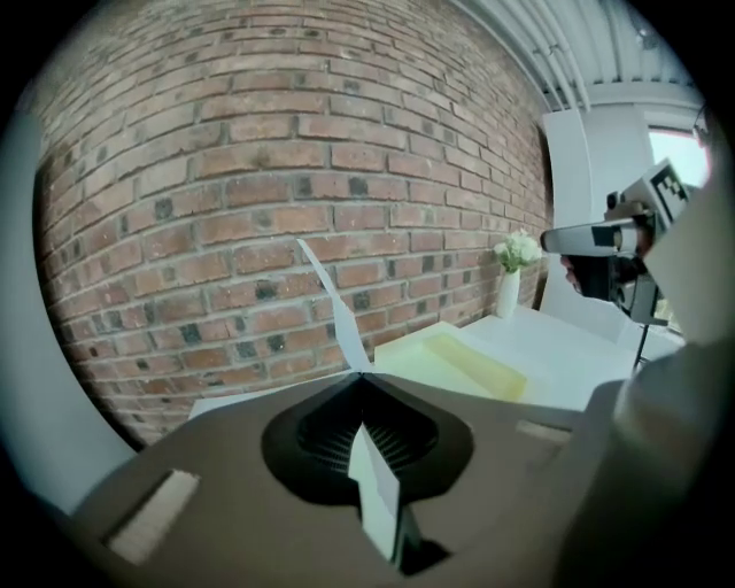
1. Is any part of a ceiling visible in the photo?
Yes, at the upper right.
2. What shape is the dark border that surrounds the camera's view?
The dark border is rounded, as is typical of a fisheye lens.
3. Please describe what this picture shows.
The picture shows a wide-angle view from a gripper-mounted camera facing a brick wall, with a white table holding pale yellow flat items and a vase of flowers, and a mechanical device on the right.
4. Depth estimate for the point at (458, 357), please.
~14.8 in
